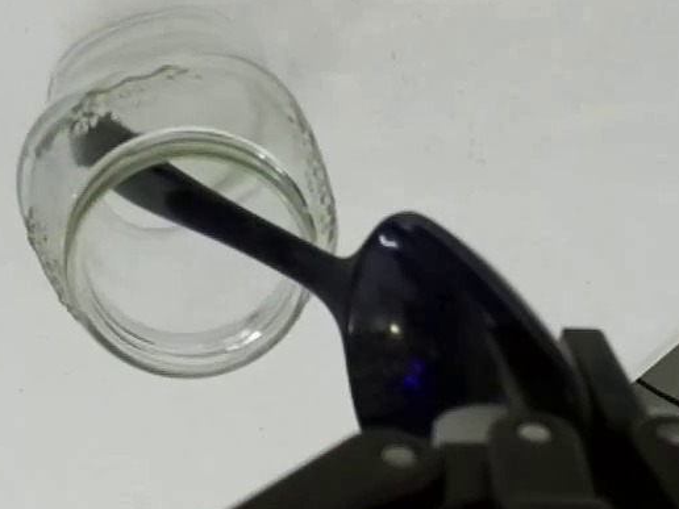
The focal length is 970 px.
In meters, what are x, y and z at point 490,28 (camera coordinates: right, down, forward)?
(0.062, -0.093, 0.396)

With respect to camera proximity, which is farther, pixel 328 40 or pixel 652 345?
pixel 652 345

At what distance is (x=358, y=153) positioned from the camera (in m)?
0.404

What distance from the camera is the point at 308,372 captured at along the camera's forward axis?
0.436 meters

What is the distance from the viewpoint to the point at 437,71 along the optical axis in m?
0.399

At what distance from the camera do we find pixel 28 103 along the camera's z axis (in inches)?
14.71

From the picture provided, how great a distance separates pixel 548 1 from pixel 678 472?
0.313 meters

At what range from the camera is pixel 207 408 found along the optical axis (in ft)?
1.420

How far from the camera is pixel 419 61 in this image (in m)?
0.396

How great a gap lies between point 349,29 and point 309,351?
142mm

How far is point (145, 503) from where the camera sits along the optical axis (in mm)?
443

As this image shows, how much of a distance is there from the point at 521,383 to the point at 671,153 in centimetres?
31.7

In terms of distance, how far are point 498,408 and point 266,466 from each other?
313mm

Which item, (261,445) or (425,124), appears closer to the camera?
(425,124)

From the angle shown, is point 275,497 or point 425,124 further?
point 425,124

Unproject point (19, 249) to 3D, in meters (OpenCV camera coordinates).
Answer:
(-0.128, -0.002, 0.393)

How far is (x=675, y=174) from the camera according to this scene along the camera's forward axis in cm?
43.6
